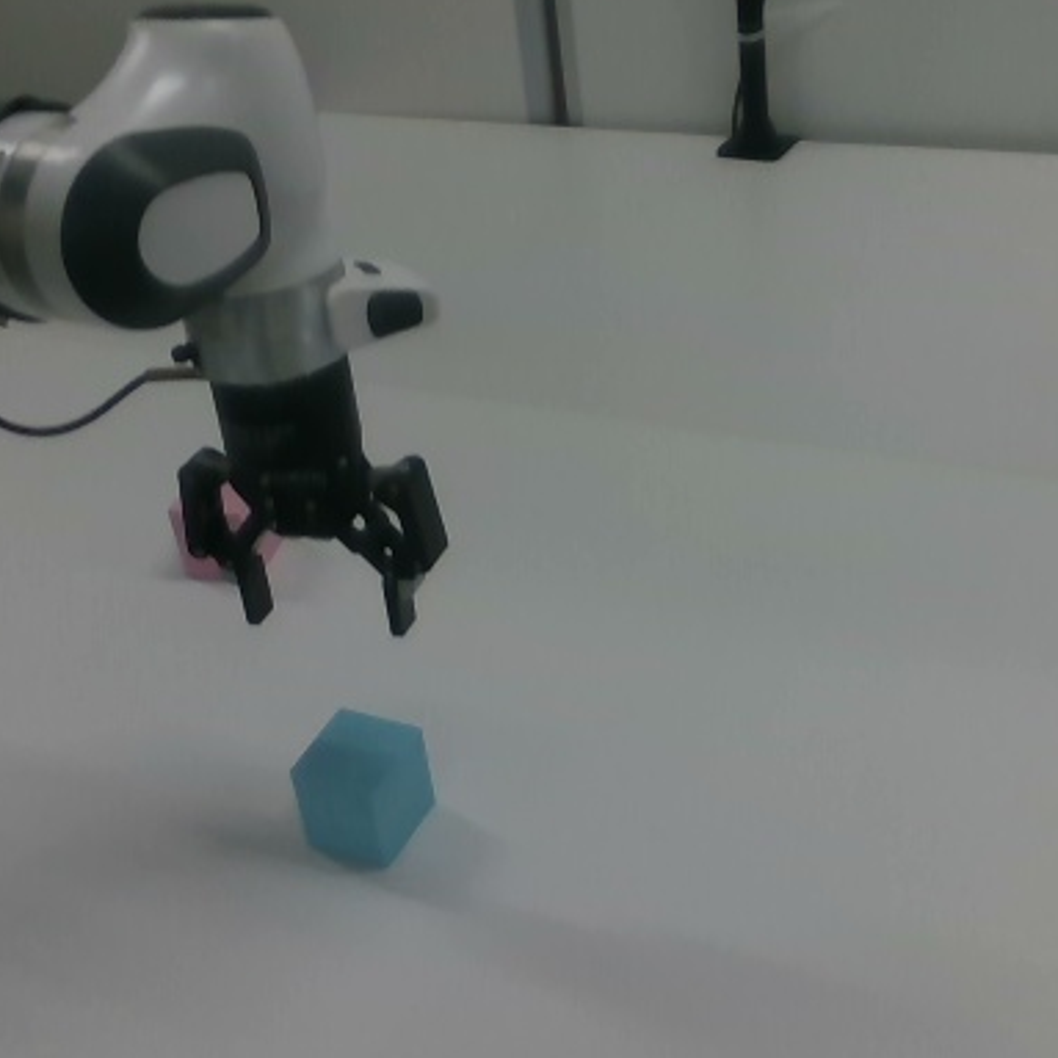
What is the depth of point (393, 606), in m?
0.928
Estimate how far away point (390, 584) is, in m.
0.921
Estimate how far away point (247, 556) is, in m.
0.948
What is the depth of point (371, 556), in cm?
91.5
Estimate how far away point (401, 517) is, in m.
0.895
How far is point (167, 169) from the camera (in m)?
0.742
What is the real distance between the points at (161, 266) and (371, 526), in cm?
22.3
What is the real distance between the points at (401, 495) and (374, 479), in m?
0.021
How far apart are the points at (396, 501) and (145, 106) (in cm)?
24.7
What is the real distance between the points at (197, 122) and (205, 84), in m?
0.019
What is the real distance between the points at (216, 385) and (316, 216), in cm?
10.9
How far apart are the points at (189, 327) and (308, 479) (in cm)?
10.8
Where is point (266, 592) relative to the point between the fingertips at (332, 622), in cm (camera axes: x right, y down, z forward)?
-4.0, -1.7, 1.5
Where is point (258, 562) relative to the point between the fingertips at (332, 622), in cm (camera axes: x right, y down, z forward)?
-4.3, -3.5, 0.4
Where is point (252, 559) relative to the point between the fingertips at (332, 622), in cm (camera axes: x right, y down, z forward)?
-4.6, -3.7, 0.0
